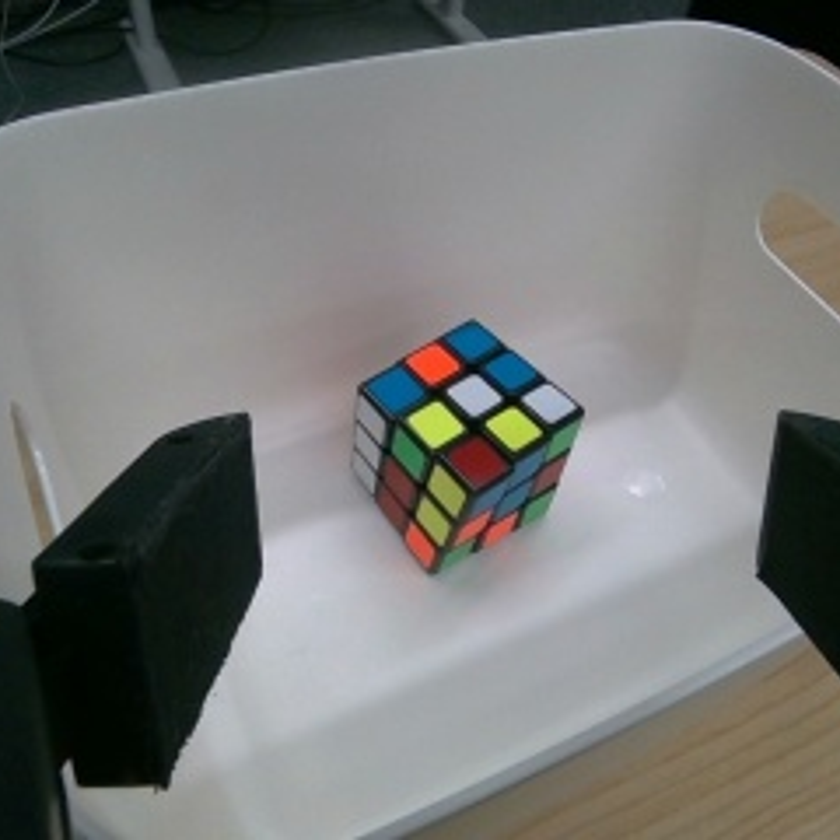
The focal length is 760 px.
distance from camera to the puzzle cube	25.0 centimetres
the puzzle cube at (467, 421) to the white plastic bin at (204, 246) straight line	9.9 centimetres
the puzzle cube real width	7.5 centimetres
